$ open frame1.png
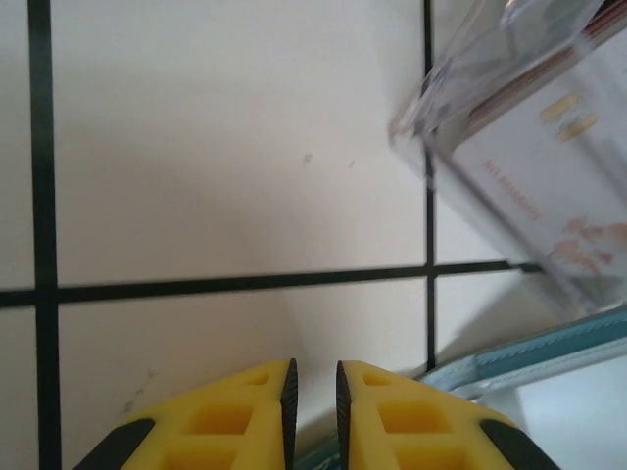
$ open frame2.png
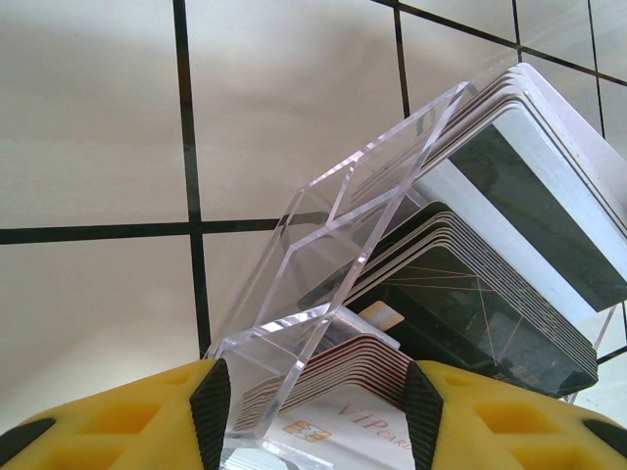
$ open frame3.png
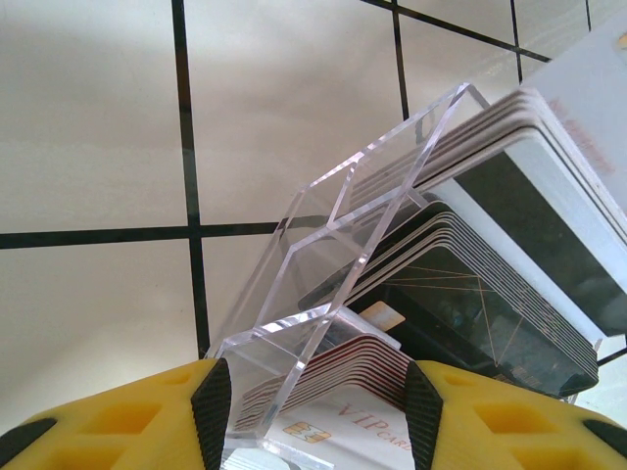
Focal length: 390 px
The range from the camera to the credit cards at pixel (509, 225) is 0.103 m.
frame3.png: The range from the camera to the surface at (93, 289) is 0.108 m.
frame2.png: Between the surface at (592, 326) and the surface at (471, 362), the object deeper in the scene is the surface at (592, 326).
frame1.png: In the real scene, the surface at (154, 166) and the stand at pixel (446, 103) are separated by 0.088 m, point to point.
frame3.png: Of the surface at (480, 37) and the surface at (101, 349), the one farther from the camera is the surface at (480, 37).
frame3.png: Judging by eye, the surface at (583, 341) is 0.121 m from the camera.
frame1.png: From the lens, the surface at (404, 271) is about 0.115 m away.
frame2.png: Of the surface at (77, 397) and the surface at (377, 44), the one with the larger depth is the surface at (377, 44).
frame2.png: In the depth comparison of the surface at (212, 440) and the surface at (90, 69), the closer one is the surface at (212, 440).
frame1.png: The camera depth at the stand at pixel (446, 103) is 0.120 m.
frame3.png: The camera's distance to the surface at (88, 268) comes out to 0.108 m.
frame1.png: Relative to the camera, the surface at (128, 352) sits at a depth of 0.086 m.
